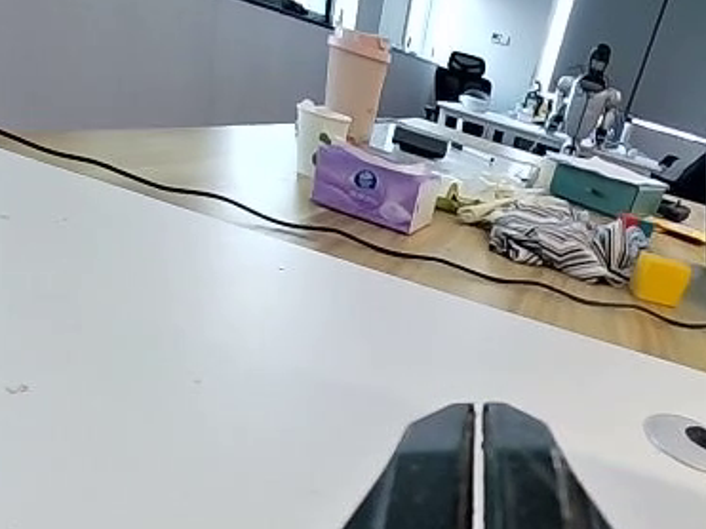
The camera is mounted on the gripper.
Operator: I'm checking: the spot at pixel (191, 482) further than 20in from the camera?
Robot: No
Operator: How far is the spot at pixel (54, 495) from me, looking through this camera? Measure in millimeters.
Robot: 208
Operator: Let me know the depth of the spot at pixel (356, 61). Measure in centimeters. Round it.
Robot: 93
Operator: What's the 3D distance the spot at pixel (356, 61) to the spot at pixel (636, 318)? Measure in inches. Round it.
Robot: 23
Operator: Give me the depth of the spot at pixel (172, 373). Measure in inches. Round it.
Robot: 11
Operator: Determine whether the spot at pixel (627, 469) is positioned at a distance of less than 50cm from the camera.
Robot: Yes
